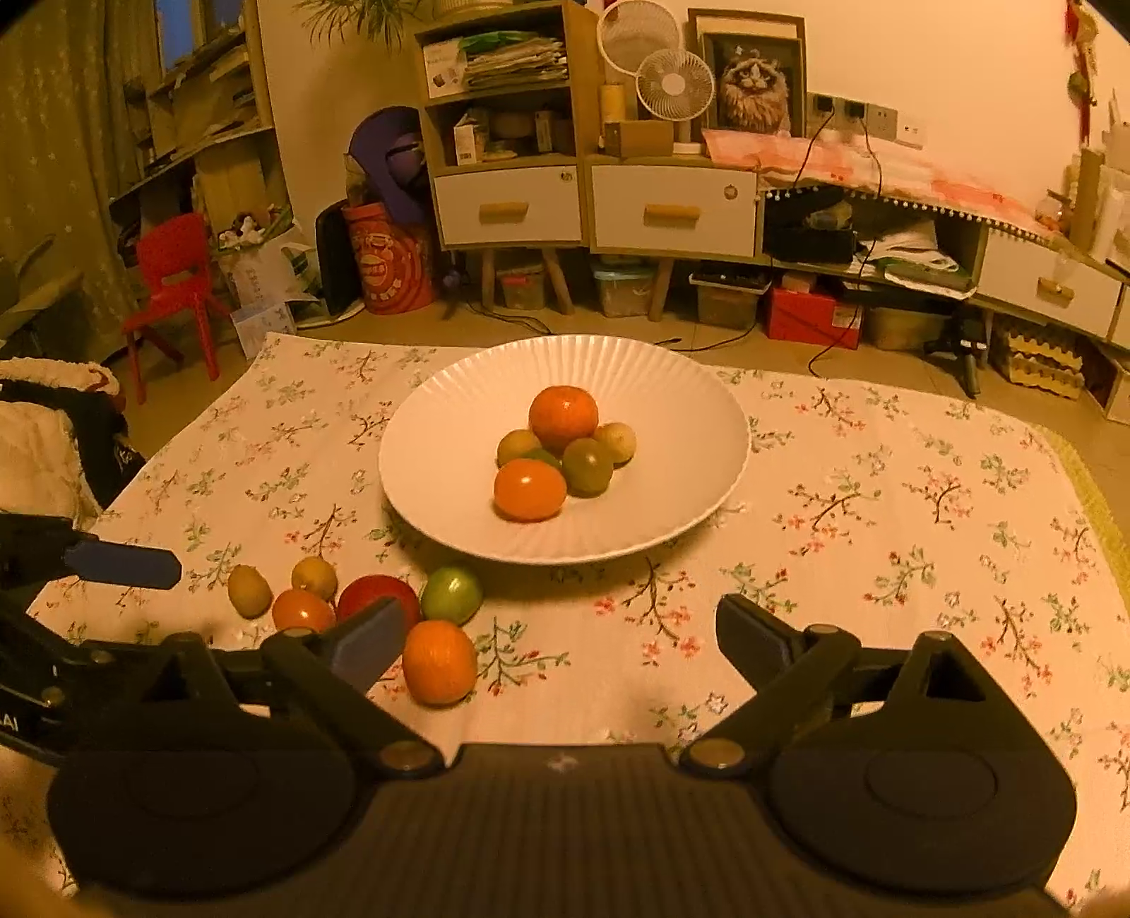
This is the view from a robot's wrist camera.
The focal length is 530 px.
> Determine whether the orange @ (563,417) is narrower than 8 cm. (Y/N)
Y
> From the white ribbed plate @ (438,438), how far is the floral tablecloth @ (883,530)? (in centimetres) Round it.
In the real scene, the white ribbed plate @ (438,438) and the floral tablecloth @ (883,530) are separated by 27 cm, point to point.
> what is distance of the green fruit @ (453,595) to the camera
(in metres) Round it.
Looking through the camera, the green fruit @ (453,595) is about 0.24 m away.
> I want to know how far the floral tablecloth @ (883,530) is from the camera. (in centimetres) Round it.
The floral tablecloth @ (883,530) appears at a camera distance of 26 cm.
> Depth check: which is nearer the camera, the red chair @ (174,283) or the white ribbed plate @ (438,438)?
In the comparison between the red chair @ (174,283) and the white ribbed plate @ (438,438), the closer to the camera is the white ribbed plate.
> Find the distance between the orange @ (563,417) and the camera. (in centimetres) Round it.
Along the camera's viewing axis, the orange @ (563,417) is 31 cm out.
